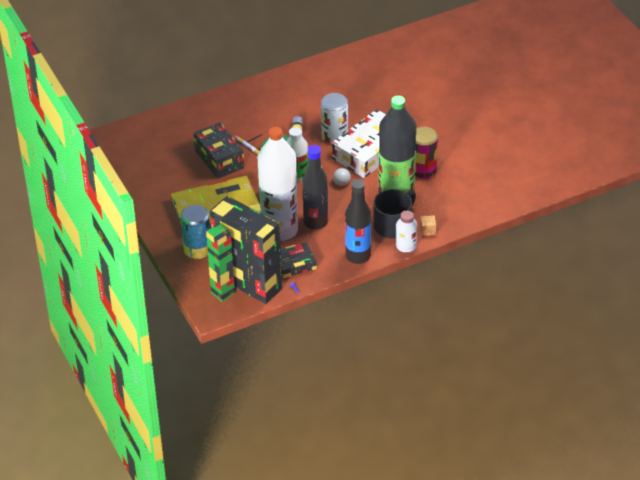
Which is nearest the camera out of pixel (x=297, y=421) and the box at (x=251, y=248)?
The nearer one is the box at (x=251, y=248).
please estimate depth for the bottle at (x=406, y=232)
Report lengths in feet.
Depth: 14.6 feet.
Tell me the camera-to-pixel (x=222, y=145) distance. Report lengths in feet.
The depth is 15.4 feet.
